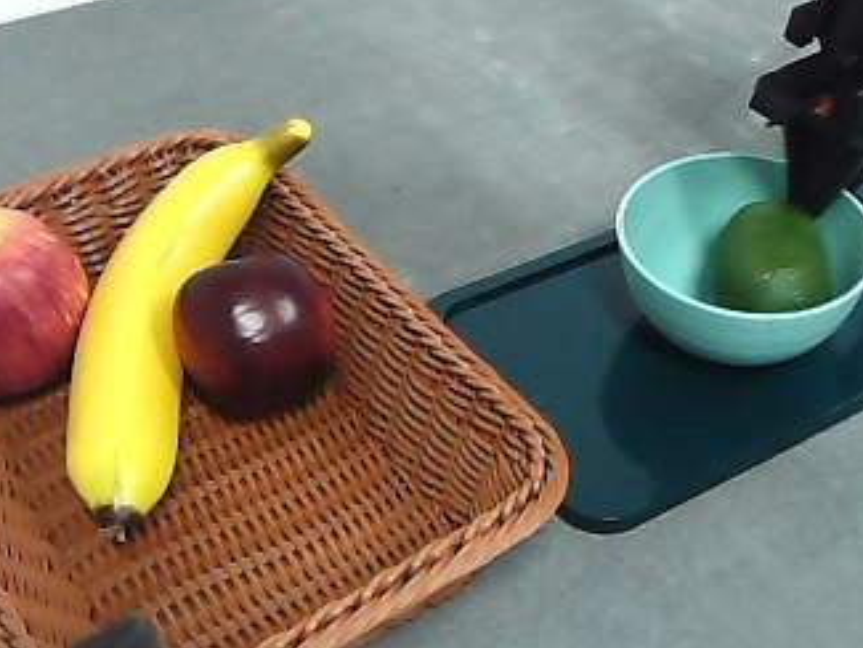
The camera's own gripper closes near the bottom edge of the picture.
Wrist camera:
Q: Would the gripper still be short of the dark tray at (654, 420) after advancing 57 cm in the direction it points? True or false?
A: False
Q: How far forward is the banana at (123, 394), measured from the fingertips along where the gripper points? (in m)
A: 0.331 m
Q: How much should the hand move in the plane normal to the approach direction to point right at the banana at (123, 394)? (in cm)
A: Left: 18.7 cm, down: 10.9 cm
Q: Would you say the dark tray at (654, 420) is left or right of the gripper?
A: Right
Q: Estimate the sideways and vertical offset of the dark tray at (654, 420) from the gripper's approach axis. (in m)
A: Right: 0.022 m, down: 0.144 m
